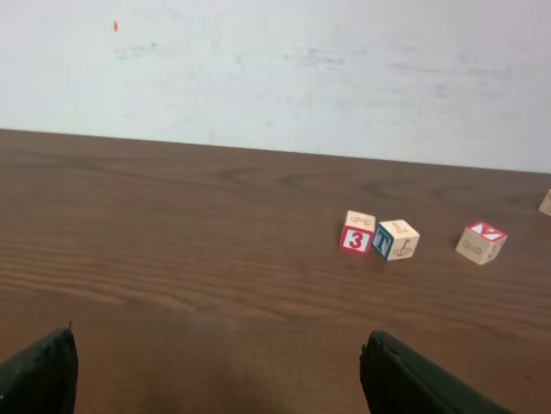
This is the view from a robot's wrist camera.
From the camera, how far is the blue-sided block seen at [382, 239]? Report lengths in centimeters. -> 39.0 cm
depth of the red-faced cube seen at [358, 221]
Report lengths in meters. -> 0.394 m
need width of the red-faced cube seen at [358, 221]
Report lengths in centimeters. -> 2.8 cm
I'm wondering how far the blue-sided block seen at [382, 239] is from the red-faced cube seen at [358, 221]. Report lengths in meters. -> 0.029 m
